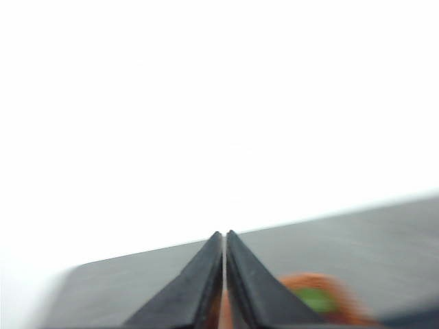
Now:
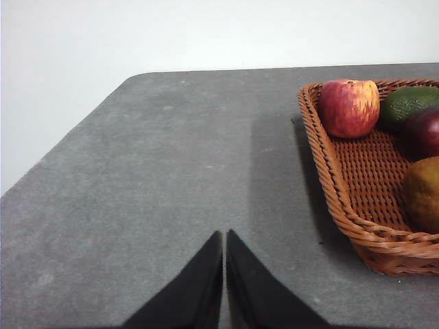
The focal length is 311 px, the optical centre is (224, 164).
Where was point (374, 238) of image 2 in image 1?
out of view
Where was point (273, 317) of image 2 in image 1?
on the gripper
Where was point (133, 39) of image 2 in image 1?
[62, 241]
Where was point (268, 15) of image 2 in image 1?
[184, 205]
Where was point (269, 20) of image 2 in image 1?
[186, 208]
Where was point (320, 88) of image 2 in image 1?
hidden
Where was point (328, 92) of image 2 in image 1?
hidden
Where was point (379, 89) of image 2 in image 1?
hidden
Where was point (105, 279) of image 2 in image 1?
out of view
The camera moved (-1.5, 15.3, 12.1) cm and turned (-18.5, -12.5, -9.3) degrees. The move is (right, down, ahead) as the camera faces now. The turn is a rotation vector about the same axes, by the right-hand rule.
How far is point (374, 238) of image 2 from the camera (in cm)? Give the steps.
Match in image 1: out of view, so can't triangulate
Depth: about 19.2 cm
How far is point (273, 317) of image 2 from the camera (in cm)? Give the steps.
Match in image 1: it moves with the camera, so can't triangulate
Depth: about 6.9 cm
